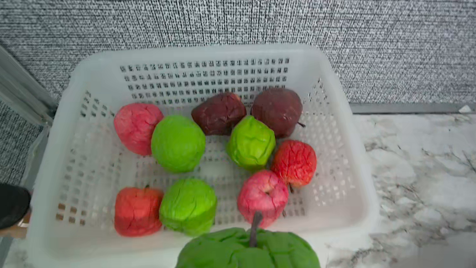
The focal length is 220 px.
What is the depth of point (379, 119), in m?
0.406
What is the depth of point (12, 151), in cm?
36.7
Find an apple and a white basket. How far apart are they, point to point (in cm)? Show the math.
Apple: pixel (262, 196), depth ≈ 25.8 cm
White basket: pixel (90, 166), depth ≈ 27.1 cm
Offset across the image ≈ 21.7 cm
Depth offset = 27.1 − 25.8 = 1.3 cm
Total distance = √(offset across the image² + depth offset²) = √(21.7² + 1.3²) = 21.7 cm
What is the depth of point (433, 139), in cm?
38.9
